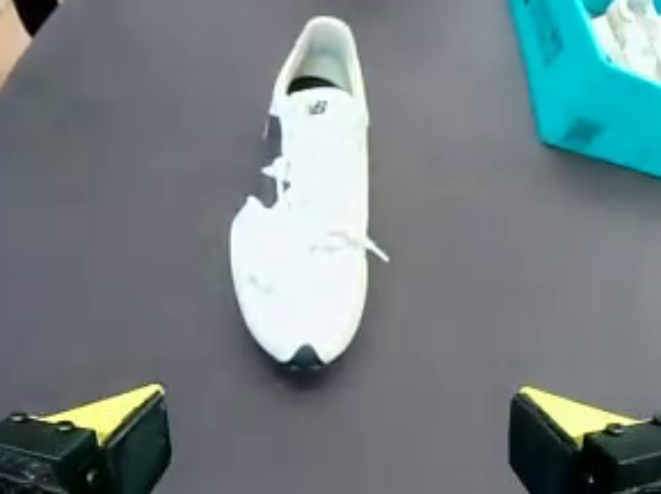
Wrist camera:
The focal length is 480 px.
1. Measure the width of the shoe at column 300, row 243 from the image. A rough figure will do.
96 mm.
